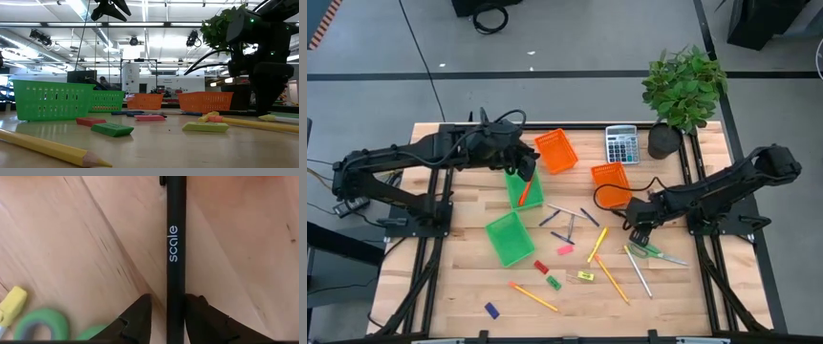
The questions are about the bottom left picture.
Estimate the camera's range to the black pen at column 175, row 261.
8.9 centimeters
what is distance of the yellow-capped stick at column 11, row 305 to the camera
10.5 centimeters
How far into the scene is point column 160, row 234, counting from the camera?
9.8 centimeters
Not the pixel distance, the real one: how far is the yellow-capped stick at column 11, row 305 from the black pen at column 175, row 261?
9.5 centimeters
